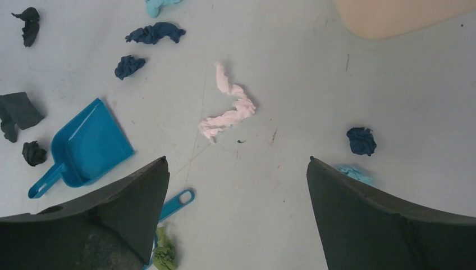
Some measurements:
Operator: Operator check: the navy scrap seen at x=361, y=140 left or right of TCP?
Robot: right
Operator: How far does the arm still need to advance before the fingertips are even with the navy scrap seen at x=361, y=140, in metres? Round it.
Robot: about 0.09 m
